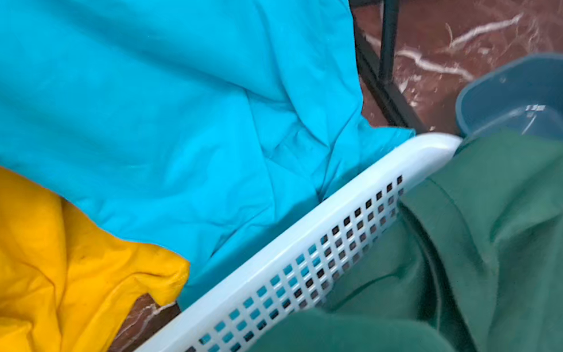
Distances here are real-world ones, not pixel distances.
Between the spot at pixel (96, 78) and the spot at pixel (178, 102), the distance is 7.8 centimeters.
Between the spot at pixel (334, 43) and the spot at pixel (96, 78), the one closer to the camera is the spot at pixel (96, 78).
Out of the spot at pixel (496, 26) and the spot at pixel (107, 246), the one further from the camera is the spot at pixel (496, 26).
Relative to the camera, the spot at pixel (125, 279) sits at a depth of 34.7 centimeters.
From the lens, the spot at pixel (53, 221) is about 34.1 centimeters away.
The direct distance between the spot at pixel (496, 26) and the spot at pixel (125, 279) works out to 53.5 centimeters.
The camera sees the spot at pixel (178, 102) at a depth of 32.1 centimeters.
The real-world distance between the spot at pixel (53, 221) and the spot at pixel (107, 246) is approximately 4.8 centimeters.
